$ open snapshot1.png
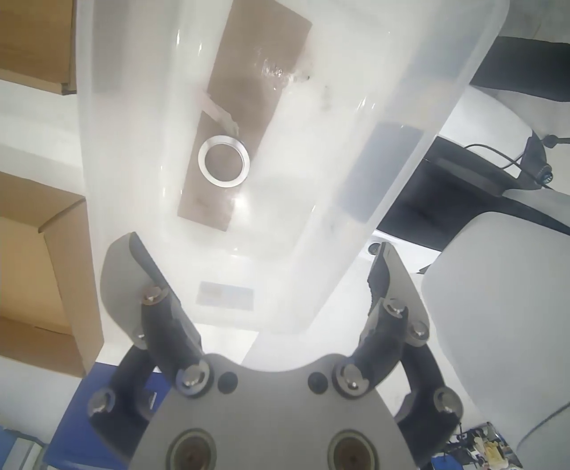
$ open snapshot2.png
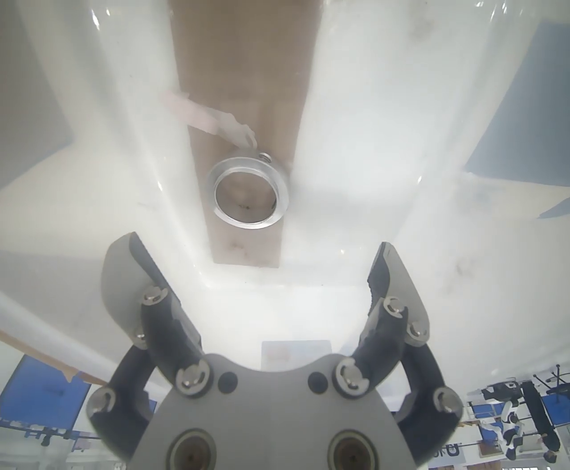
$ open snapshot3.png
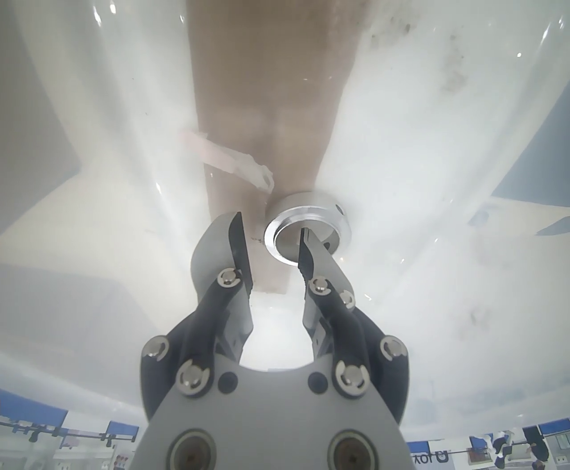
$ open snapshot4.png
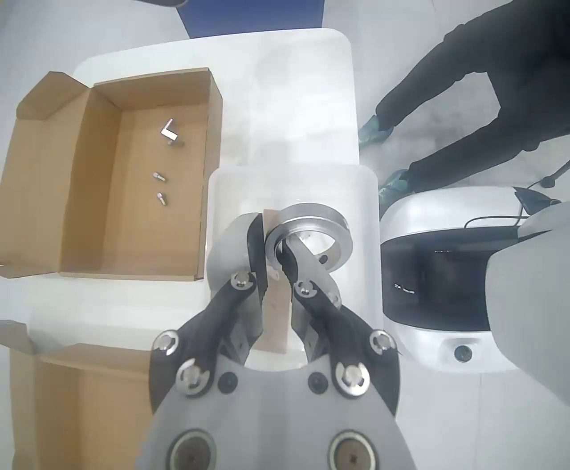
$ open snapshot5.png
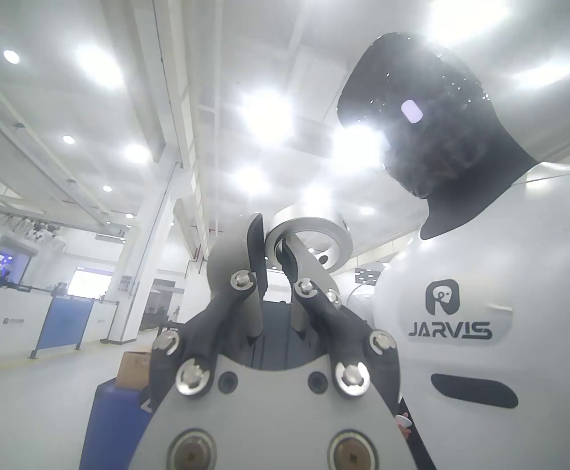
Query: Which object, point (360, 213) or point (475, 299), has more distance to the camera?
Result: Point (360, 213).
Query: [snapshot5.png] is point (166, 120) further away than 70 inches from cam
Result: Yes.
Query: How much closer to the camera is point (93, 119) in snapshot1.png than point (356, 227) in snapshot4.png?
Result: 5.4 inches.
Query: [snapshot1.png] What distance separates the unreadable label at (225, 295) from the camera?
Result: 9.3 inches.
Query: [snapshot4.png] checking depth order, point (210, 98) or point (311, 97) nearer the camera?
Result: Point (210, 98).
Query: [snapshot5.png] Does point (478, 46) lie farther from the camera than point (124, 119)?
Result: No.
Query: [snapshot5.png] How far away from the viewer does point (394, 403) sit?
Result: 2.3 inches.
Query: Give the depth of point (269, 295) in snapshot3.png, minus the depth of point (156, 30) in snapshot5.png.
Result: -105.5 inches.
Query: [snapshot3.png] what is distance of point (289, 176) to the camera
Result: 4.6 inches.
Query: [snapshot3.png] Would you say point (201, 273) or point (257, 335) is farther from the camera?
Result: Point (257, 335).
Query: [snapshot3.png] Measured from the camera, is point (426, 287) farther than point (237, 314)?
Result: Yes.
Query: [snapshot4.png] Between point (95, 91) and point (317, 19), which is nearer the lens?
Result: Point (95, 91).
